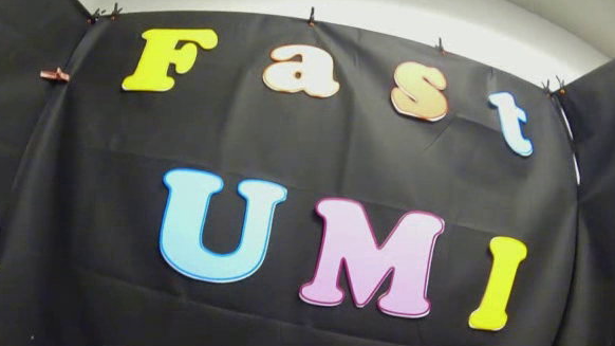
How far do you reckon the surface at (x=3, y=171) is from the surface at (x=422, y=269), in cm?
115.7 centimetres
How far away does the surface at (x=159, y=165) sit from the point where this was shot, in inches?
33.6 inches
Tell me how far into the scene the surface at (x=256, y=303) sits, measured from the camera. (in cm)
76.5 centimetres
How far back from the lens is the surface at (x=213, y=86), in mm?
971 millimetres
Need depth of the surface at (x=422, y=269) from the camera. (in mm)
850 millimetres
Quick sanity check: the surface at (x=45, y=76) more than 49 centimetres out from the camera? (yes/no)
yes
